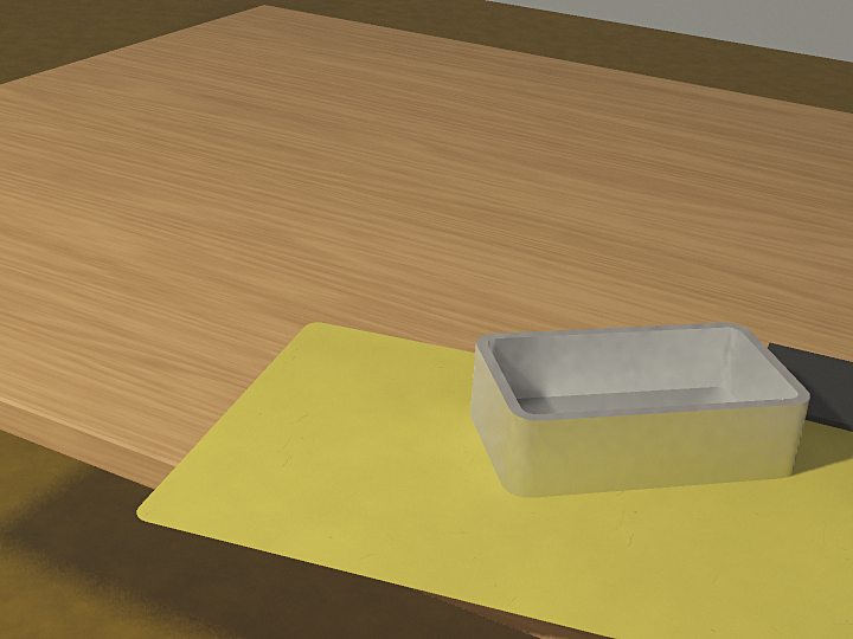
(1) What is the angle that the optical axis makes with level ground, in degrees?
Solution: 27
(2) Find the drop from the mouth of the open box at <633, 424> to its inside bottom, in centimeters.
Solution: 5
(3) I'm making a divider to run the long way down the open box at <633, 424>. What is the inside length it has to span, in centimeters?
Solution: 20
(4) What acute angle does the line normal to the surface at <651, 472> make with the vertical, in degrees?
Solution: 90
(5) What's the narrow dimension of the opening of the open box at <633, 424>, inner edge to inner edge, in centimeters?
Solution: 11
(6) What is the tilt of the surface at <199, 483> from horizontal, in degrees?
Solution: 0
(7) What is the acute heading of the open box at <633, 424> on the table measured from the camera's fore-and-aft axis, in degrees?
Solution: 77
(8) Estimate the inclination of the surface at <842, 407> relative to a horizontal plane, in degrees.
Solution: 0
